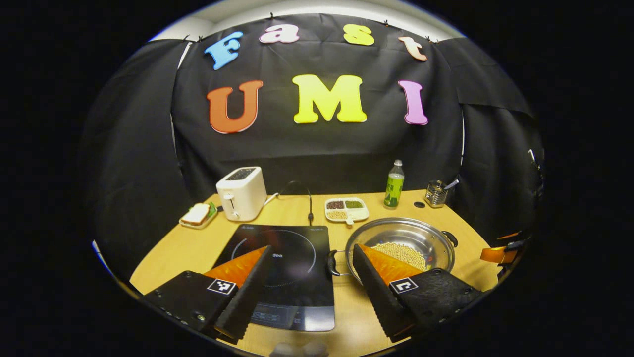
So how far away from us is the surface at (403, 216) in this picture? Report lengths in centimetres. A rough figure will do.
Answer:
It's roughly 50 centimetres from the lens.
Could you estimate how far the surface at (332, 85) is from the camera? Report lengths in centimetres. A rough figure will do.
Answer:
Its depth is about 65 centimetres.
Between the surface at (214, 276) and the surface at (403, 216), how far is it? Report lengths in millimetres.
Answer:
583 millimetres
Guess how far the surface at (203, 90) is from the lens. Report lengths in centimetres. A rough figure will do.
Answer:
I'd say 57 centimetres.
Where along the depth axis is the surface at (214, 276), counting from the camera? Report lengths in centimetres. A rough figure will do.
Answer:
The depth is 8 centimetres.
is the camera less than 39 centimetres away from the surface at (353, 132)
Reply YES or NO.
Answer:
NO
